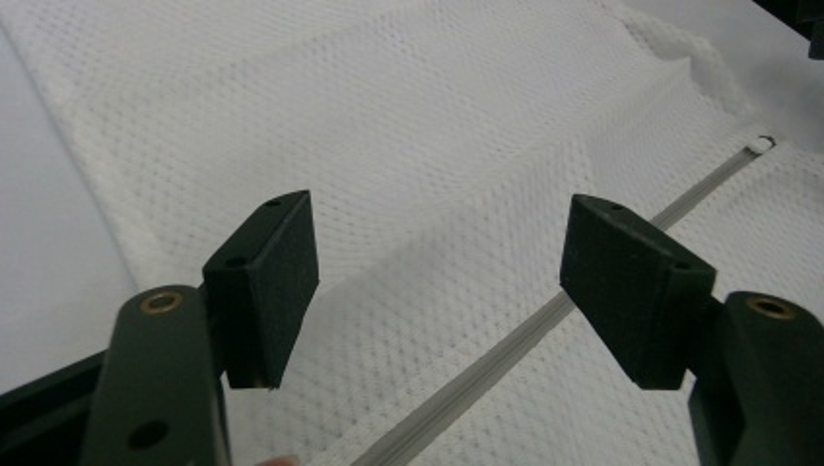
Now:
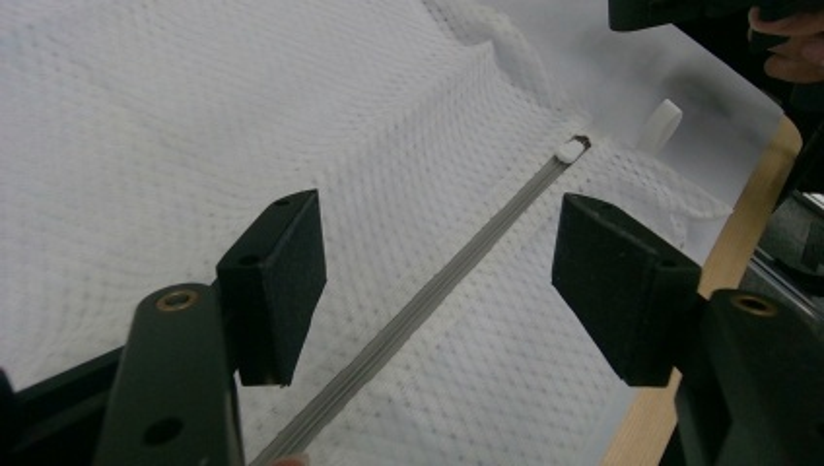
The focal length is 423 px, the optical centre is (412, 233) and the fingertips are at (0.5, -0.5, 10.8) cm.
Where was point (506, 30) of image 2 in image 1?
[705, 49]
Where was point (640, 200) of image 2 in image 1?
[820, 191]
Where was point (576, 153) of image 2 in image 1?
[766, 146]
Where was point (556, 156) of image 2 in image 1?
[748, 147]
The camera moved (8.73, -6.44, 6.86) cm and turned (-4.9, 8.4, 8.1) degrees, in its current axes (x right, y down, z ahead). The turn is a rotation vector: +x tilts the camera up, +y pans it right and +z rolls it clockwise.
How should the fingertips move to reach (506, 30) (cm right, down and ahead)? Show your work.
Match in image 1: (705, 49)
Lens distortion: small
Without the rotation = (705, 49) rotated by (4.9, -8.4, -8.1) degrees = (602, -13)
Shift in x = 602 - 506 = 96 px
Pixels from centre = 602 - 412 = 190 px
Depth = (focal length × move right - pixels from centre × move ahead) / shift = (423 × 8.73 - 190 × 6.86) / 96 = (3692.79 - 1303.4) / 96 = 2389.39 / 96 = 24.9 cm
Right of the camera ≈ 5.6 cm
Down from the camera ≈ -12.1 cm
Offset = (right, down, depth) - fingertips = (5.6, -12.1, 24.9) - (0.5, -0.5, 10.8) = (5.1, -11.6, 14.1) cm
Between the fingers? no
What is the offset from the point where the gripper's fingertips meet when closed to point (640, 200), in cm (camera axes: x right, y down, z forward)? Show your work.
Match in image 1: (820, 191)
Lens distortion: small
Without the rotation = (820, 191) rotated by (4.9, -8.4, -8.1) degrees = (709, 114)
Shift in y = 114 - 200 = -86 px
Pixels from centre = 114 - 233 = -119 px
Depth = (focal length × move down - pixels from centre × move ahead) / shift = (423 × (-6.44) - (-119) × 6.86) / (-86) = (-2724.12 - (-816.34)) / (-86) = -1907.78 / (-86) = 22.2 cm
Right of the camera = (x - centre x) × depth / focal length = (640 - 412) × 22.2 / 423 = 12.0 cm
Down from the camera = (y - centre y) × depth / focal length = (200 - 233) × 22.2 / 423 = -1.7 cm
Offset = (right, down, depth) - fingertips = (12.0, -1.7, 22.2) - (0.5, -0.5, 10.8) = (11.5, -1.2, 11.4) cm
Between the fingers? no
